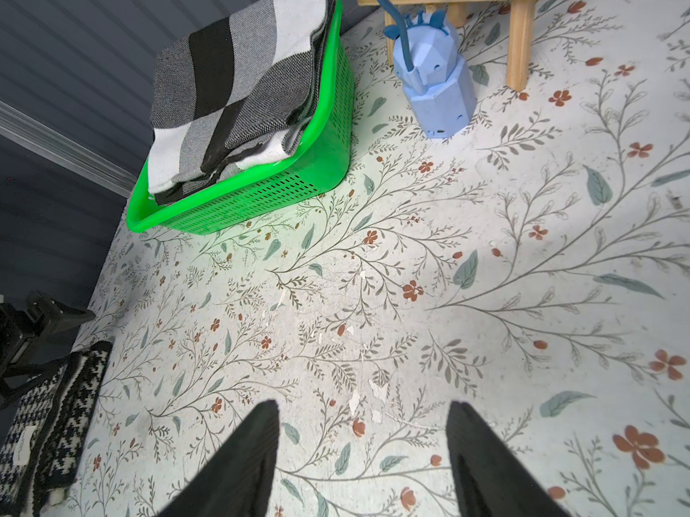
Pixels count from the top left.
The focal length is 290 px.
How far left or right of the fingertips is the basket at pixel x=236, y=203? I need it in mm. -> Maybe 176 millimeters left.
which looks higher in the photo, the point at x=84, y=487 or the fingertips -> In the photo, the fingertips appear higher than the point at x=84, y=487.
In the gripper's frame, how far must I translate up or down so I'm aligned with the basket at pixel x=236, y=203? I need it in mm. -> It's 32 millimeters down.
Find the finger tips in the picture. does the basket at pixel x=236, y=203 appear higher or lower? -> In the picture, the basket at pixel x=236, y=203 appears higher than the finger tips.
